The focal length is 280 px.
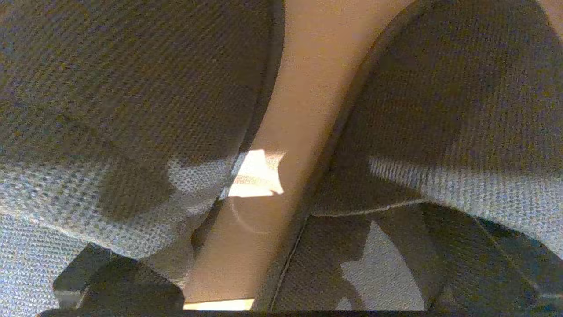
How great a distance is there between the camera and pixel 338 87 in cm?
13.4

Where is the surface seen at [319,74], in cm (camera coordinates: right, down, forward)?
(1.7, -4.0, 13.1)

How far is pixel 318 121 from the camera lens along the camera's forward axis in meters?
0.134

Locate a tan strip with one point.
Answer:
(299, 88)

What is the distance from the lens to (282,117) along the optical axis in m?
0.130

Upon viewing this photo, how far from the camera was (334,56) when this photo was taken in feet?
0.432

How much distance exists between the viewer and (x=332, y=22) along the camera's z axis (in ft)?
0.424

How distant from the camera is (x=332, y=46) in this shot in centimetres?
13.1

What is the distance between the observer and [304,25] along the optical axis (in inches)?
4.97

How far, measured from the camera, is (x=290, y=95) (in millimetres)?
129
